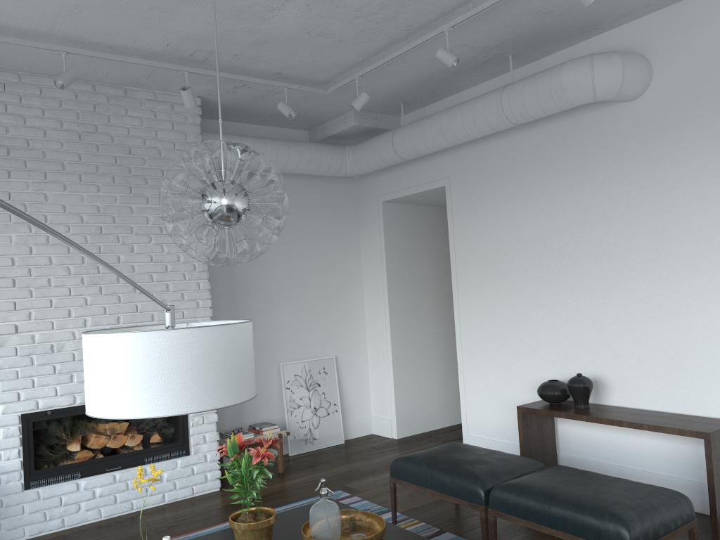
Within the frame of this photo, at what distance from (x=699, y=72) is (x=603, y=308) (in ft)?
5.40

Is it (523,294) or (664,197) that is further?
(523,294)

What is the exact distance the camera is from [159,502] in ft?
15.5

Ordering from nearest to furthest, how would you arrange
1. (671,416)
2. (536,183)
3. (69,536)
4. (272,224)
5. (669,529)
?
(272,224) → (669,529) → (671,416) → (69,536) → (536,183)

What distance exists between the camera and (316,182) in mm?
6476

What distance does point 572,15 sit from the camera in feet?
13.3

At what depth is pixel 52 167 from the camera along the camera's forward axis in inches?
175

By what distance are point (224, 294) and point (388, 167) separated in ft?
6.80

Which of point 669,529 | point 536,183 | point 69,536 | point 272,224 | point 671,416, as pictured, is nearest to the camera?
point 272,224

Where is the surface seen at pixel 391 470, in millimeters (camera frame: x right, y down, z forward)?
(206, 1295, 4022)

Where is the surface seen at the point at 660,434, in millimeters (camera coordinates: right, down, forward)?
(1989, 1086, 4126)

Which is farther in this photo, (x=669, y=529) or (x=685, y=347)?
(x=685, y=347)

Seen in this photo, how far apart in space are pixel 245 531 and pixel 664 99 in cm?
359

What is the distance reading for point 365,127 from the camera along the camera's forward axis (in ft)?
19.5

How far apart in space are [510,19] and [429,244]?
309 centimetres

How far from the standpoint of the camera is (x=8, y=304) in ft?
13.9

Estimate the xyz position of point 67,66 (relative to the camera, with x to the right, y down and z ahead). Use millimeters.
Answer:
(-2042, -1419, 4347)

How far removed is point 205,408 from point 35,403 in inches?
135

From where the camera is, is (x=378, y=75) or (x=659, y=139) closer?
(x=659, y=139)

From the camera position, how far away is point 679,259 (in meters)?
3.99

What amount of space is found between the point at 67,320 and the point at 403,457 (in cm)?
256

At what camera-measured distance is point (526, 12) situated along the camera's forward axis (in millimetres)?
3950

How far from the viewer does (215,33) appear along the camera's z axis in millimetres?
2764
